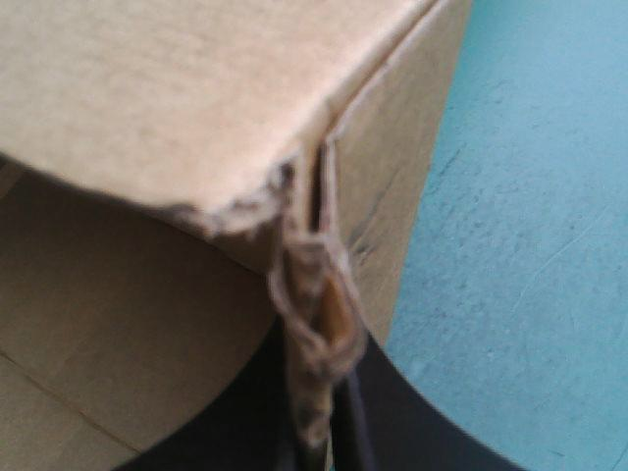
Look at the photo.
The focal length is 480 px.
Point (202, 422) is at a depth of 3 in.
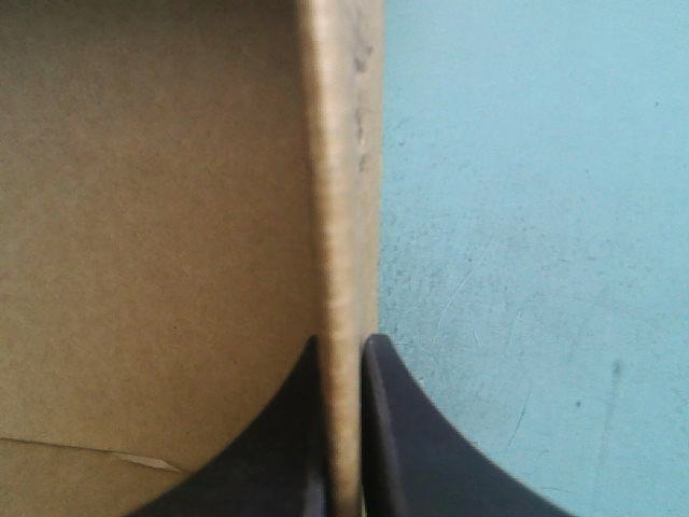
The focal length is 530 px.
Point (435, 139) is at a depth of 16 in.
